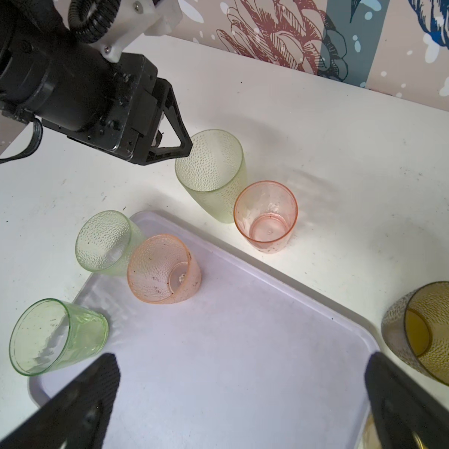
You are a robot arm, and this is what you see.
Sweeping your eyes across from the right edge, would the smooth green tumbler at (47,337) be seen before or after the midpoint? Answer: after
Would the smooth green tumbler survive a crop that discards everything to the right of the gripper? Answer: yes
